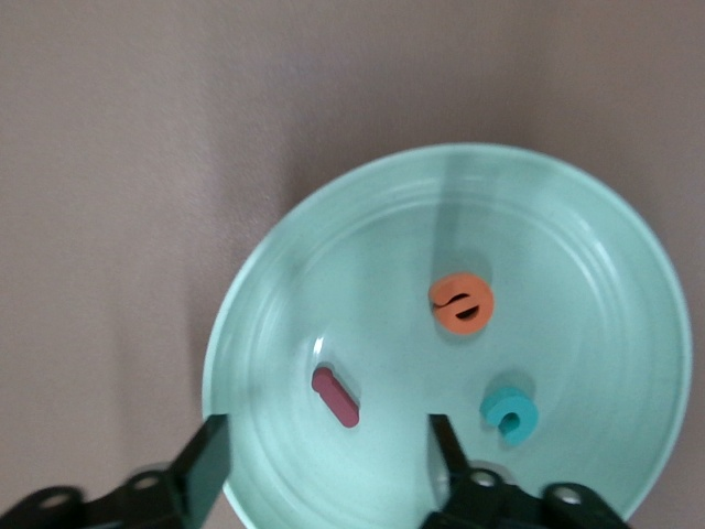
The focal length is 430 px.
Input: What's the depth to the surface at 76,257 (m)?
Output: 0.171 metres.
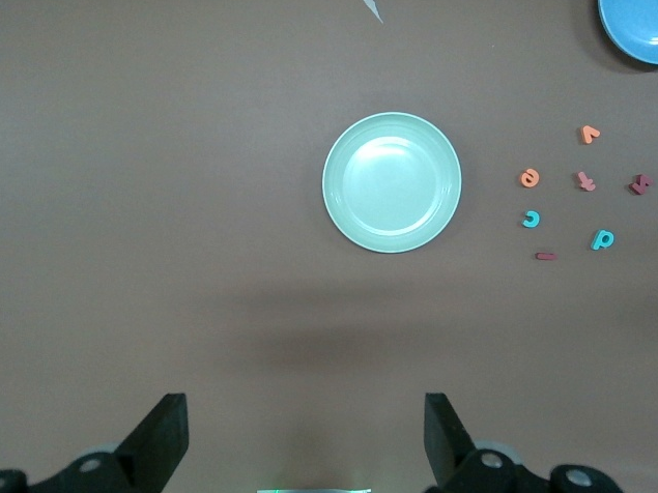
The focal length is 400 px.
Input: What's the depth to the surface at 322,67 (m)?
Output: 0.571 metres.
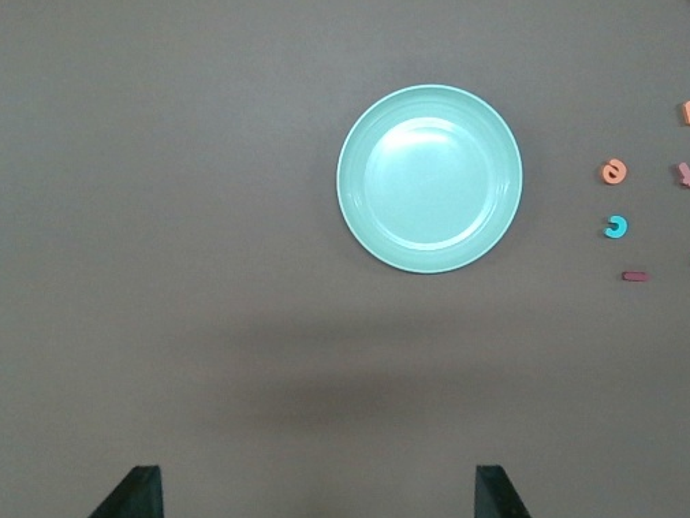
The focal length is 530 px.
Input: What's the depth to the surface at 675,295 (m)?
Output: 0.597 metres.
